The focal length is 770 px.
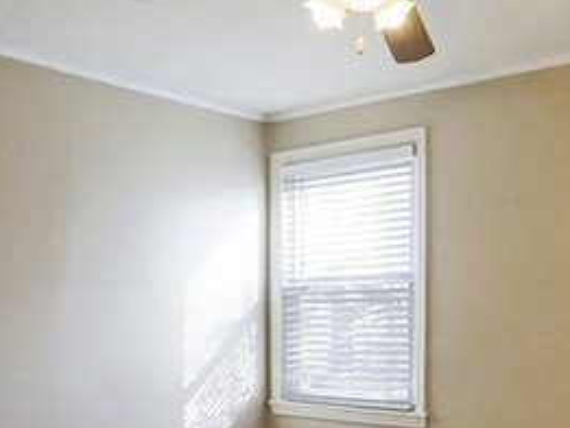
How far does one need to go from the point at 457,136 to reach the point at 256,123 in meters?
1.26

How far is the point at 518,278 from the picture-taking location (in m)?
3.44

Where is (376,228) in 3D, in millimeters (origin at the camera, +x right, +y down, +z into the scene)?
(485, 78, 4012)

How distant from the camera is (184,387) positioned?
398 cm

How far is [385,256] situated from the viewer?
396 centimetres

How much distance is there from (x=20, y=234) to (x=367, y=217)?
1.67 m

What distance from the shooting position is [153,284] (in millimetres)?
3891

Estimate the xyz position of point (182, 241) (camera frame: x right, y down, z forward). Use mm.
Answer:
(-510, 151, 4047)

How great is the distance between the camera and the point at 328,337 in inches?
164

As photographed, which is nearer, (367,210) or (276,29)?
(276,29)

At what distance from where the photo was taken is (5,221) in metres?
3.39

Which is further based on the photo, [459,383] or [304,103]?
[304,103]

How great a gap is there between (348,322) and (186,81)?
1452 mm

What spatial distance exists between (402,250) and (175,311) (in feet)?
3.92

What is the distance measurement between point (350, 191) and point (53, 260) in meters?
1.53

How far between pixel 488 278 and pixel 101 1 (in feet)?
6.55

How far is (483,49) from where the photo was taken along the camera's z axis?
3.33 meters

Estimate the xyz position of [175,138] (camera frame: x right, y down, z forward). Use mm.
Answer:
(-535, -366, 4085)

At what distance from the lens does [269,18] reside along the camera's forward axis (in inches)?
120

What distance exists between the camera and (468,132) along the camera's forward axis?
3.69m

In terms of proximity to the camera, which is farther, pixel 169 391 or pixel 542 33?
pixel 169 391
